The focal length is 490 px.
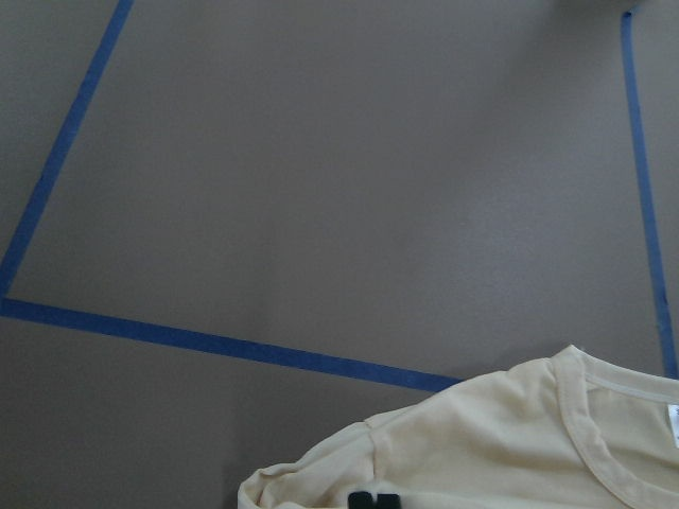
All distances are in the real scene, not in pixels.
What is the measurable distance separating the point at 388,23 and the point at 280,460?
12.81 inches

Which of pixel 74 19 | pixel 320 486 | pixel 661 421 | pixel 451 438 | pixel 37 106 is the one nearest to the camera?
pixel 320 486

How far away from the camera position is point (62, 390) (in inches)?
10.02

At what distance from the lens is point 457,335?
29.8cm

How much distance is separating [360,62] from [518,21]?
148mm

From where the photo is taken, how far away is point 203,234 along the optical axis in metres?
0.299

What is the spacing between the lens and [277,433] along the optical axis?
0.860 ft

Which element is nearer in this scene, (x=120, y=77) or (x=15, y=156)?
(x=15, y=156)

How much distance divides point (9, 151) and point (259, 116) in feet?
0.510

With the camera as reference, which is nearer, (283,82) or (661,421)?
(661,421)

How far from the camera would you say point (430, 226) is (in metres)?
0.324

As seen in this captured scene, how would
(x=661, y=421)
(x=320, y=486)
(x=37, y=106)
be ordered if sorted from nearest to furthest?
(x=320, y=486), (x=661, y=421), (x=37, y=106)

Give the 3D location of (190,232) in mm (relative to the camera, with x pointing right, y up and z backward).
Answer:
(-90, 15, -298)

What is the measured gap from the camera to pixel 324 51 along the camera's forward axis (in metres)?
0.368

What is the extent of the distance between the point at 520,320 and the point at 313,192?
15.4cm

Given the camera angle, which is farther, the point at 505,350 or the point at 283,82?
the point at 283,82

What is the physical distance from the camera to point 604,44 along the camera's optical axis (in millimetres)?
414

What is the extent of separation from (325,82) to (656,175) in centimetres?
25.6

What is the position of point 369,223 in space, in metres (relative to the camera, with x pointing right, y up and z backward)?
(0.019, 0.022, -0.318)

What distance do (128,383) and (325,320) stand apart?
0.111 metres

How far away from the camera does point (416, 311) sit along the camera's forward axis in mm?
300

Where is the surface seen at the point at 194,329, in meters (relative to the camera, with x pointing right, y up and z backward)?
(-0.081, -0.040, -0.276)

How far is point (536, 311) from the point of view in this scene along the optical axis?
1.024ft
